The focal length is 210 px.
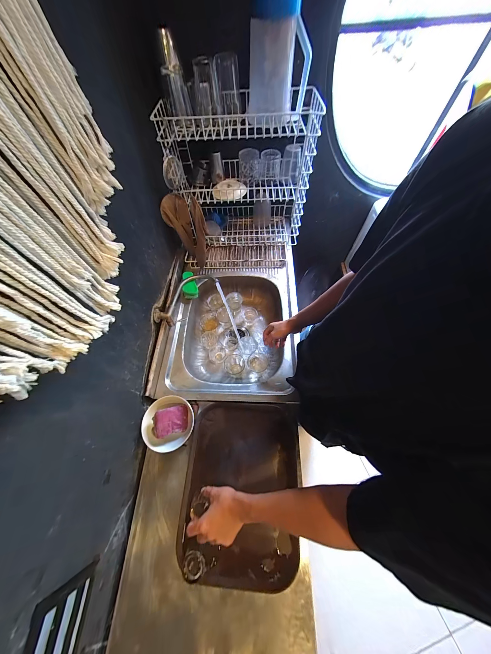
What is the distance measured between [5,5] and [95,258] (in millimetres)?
256

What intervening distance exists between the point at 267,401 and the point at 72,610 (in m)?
0.555

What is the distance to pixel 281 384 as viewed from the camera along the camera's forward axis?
69.7 cm

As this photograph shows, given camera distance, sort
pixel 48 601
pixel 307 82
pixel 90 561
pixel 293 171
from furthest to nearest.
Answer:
pixel 293 171, pixel 307 82, pixel 90 561, pixel 48 601

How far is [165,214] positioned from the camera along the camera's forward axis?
74.9 cm

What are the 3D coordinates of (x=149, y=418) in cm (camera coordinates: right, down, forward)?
(-28.5, 27.4, 62.5)

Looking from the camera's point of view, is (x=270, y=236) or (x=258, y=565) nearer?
(x=258, y=565)

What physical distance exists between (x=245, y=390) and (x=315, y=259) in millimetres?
847

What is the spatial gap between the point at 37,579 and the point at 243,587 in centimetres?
41.9

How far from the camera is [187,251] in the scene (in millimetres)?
916

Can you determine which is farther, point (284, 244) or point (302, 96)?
point (284, 244)

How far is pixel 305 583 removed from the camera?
1.573 ft

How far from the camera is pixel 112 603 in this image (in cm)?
49.2

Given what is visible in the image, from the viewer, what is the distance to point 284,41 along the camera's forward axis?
61.0cm

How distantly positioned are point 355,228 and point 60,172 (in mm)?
1157

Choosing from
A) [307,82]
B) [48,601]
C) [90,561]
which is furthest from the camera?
[307,82]

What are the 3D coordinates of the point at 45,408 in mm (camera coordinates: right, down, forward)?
(-319, 130, 335)

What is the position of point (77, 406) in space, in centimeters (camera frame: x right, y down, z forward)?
(-31.8, 15.2, 39.9)

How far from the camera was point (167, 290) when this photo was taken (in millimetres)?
799

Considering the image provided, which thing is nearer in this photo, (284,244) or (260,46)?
(260,46)

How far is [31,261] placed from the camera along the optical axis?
10.32 inches

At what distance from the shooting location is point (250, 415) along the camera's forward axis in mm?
664

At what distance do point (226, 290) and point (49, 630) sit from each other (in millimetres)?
951
